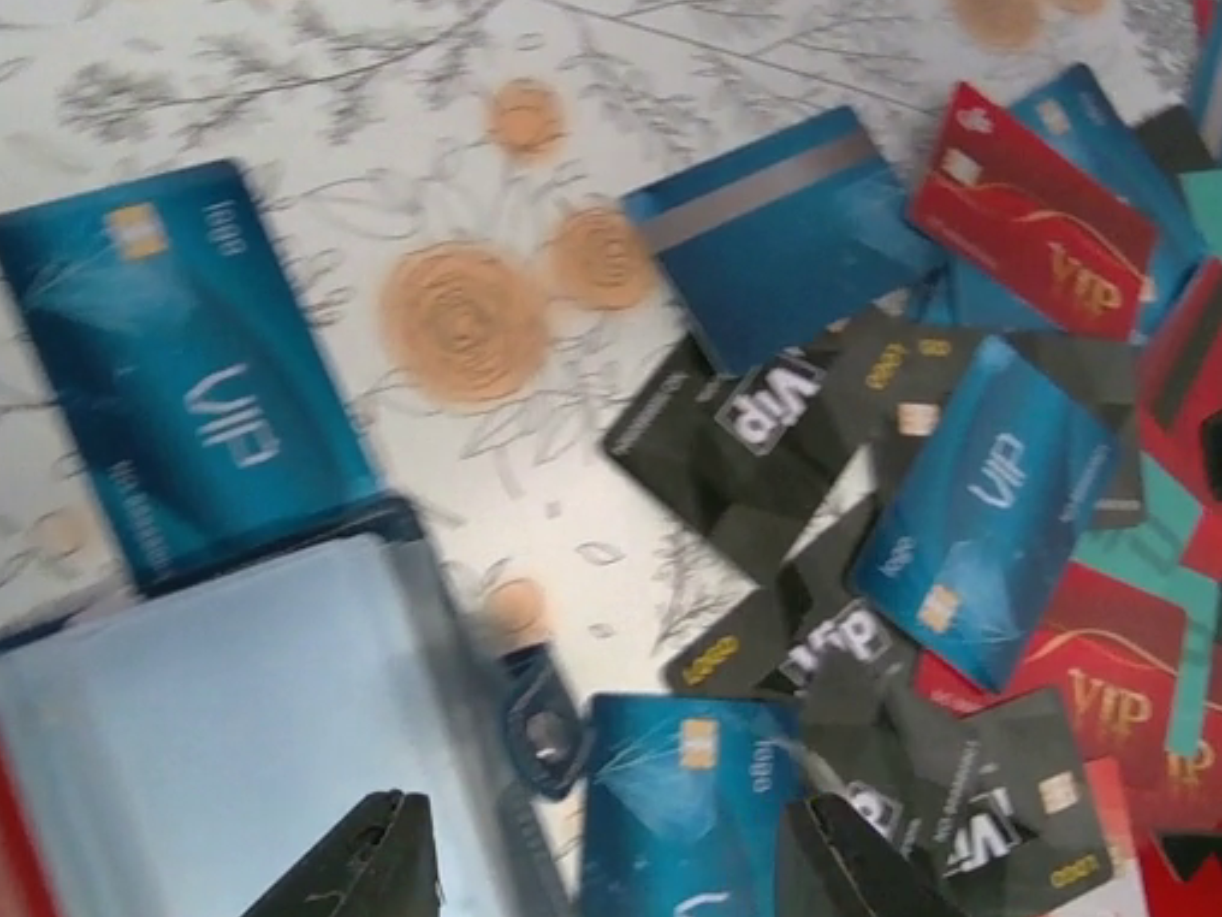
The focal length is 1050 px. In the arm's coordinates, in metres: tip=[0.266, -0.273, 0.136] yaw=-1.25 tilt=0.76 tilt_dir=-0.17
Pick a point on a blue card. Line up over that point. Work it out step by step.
Blue card: at (980, 525)
Where the gripper would land: (365, 773)
Offset right in the image ≈ 0.163 m
Offset up in the image ≈ 0.059 m
Image right, in the arm's axes = (cos(yaw), sin(yaw)) = (cos(-1.25), sin(-1.25)) = (0.315, -0.949)
Image up, in the arm's axes = (-sin(yaw), cos(yaw)) = (0.949, 0.315)
Move = offset right * image right + offset up * image up = 0.163 * (0.315, -0.949) + 0.059 * (0.949, 0.315) = (0.107, -0.136) m
New position = tip + move = (0.266, -0.273) + (0.107, -0.136) = (0.373, -0.409) m
Distance to move = sqrt(0.107^2 + (-0.136)^2) = 0.173 m
Already lined up (within 0.02 m)? 0.173 >= 0.02, so no
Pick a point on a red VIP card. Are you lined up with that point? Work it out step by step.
Red VIP card: at (1009, 205)
Where the gripper would land: (365, 773)
Offset right in the image ≈ 0.183 m
Offset up in the image ≈ 0.155 m
Image right, in the arm's axes = (cos(yaw), sin(yaw)) = (cos(-1.25), sin(-1.25)) = (0.315, -0.949)
Image up, in the arm's axes = (-sin(yaw), cos(yaw)) = (0.949, 0.315)
Move = offset right * image right + offset up * image up = 0.183 * (0.315, -0.949) + 0.155 * (0.949, 0.315) = (0.205, -0.125) m
New position = tip + move = (0.266, -0.273) + (0.205, -0.125) = (0.471, -0.398) m
Distance to move = sqrt(0.205^2 + (-0.125)^2) = 0.240 m
Lined up (within 0.02 m)? 0.240 >= 0.02, so no
